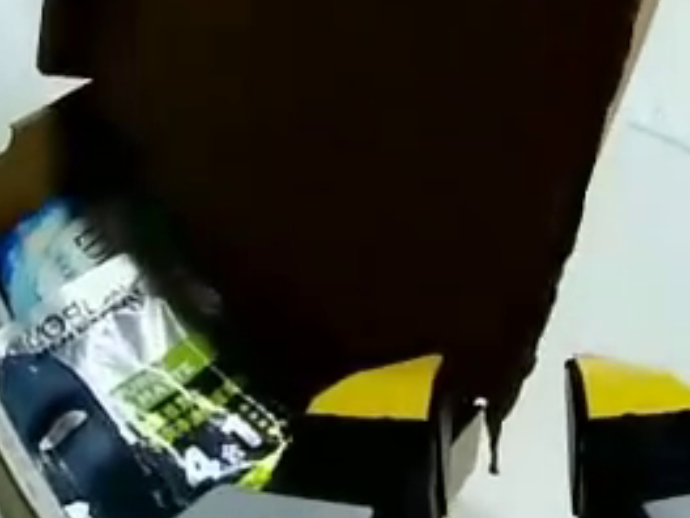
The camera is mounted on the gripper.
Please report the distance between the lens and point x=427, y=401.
99mm
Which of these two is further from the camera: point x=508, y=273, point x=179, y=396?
point x=179, y=396
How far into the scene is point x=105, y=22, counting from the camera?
280mm
